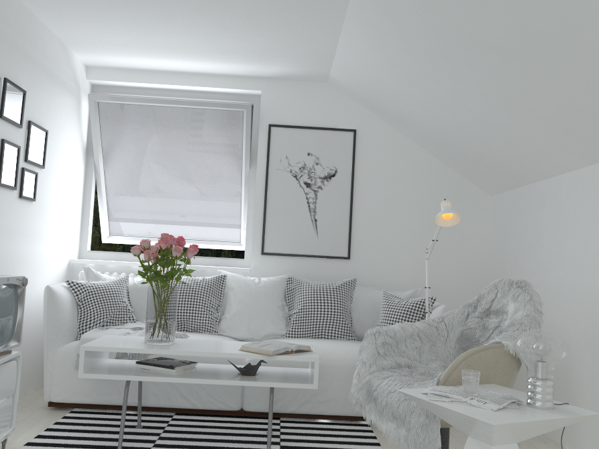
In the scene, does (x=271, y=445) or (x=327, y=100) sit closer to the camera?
(x=271, y=445)

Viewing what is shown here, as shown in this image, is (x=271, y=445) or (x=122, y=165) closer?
(x=271, y=445)

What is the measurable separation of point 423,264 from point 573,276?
1505 mm

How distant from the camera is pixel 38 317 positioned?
4146mm

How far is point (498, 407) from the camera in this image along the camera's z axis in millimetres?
2059

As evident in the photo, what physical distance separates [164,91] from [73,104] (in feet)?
2.50

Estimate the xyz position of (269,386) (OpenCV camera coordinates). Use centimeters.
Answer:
(-15, 82, 301)

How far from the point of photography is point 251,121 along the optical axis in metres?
5.13

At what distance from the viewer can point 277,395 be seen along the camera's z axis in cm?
369

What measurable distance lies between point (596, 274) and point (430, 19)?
1627 mm

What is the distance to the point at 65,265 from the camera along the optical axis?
4611 millimetres

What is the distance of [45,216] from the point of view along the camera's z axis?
4167 mm

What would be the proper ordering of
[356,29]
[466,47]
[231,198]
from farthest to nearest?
[231,198] > [356,29] > [466,47]

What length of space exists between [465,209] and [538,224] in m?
0.96

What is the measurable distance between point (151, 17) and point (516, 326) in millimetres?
2817

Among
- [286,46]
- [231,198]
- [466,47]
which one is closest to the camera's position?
[466,47]

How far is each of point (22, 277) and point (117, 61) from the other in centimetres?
233

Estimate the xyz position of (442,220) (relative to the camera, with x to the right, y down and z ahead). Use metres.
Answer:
(0.78, -0.02, 3.25)

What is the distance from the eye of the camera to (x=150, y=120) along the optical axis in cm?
484

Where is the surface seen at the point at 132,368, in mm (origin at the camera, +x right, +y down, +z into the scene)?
(-891, 771, 3173)

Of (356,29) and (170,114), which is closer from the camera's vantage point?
(356,29)

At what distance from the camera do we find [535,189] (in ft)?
13.3

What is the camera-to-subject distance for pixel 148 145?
16.2 ft
